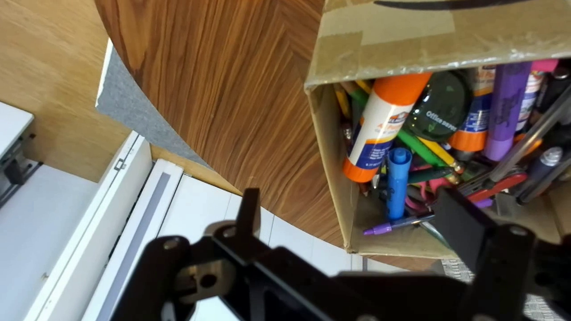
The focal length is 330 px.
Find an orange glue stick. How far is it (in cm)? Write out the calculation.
Position in the image: (381, 129)
Edges: (363, 111), (398, 131)
Apparent span = √((398 - 363)² + (131 - 111)²) = 40 px
Actual span ≈ 2.6 cm
Distance from the camera = focal length × actual span / apparent span = 330 × 2.6 / 40 = 21.4 cm
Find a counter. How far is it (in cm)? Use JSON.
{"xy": [218, 89], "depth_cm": 33.2}
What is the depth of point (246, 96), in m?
0.332
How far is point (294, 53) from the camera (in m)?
0.282
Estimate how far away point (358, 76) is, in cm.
16.9
